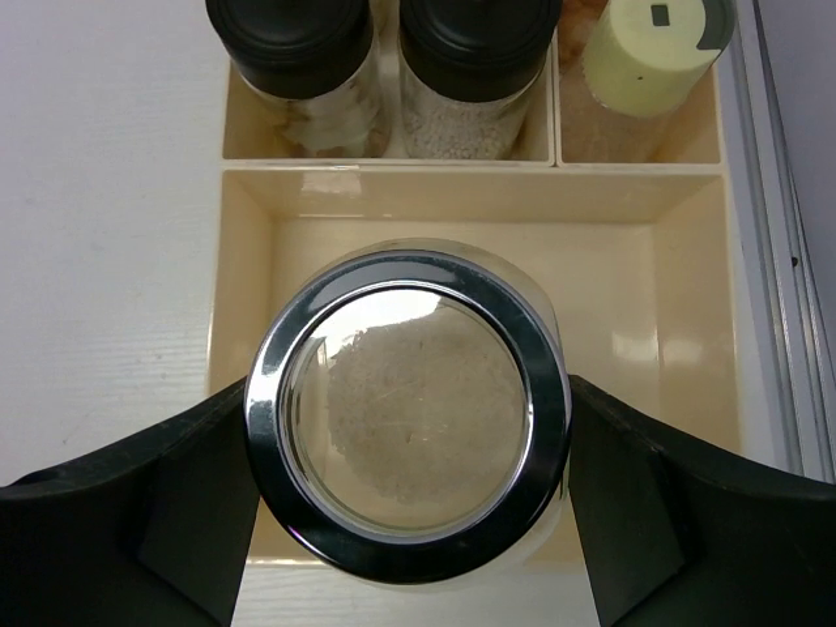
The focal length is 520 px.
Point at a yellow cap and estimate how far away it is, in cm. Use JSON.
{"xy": [651, 48], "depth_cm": 18.9}
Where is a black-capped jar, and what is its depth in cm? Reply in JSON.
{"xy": [306, 55], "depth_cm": 19.3}
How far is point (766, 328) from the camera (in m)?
0.300
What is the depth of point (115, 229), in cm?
29.5
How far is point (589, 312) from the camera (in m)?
0.283
